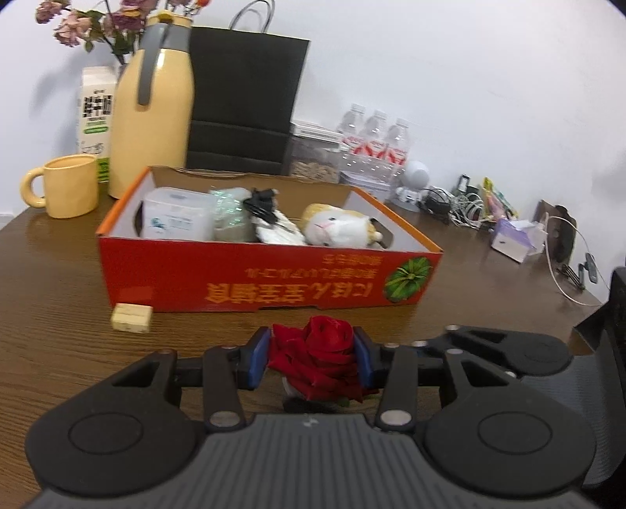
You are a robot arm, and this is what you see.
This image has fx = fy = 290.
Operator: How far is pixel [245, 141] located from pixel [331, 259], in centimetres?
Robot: ~39.5 cm
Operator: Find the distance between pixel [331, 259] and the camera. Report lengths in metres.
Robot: ~0.245 m
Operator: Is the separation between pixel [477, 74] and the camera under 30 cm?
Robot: no
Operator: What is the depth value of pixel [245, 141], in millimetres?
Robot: ~529 mm
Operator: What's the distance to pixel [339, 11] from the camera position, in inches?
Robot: ~19.8 in
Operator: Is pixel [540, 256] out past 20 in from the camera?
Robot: yes
